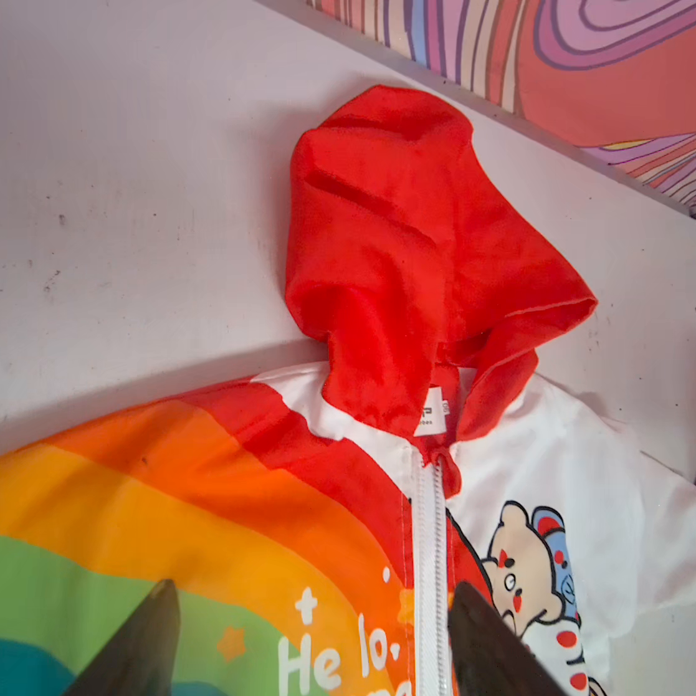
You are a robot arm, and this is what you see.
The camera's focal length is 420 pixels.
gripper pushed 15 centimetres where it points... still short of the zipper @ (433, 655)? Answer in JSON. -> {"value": false}
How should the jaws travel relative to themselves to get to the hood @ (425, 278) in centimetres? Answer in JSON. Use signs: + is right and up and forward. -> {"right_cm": 6.8, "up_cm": 2.3, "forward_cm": 17.2}
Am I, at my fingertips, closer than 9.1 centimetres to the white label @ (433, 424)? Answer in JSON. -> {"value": false}
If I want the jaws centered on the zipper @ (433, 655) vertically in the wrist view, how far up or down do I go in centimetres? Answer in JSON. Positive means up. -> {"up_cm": -19.5}
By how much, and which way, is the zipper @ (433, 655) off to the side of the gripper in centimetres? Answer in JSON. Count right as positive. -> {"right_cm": 8.3}
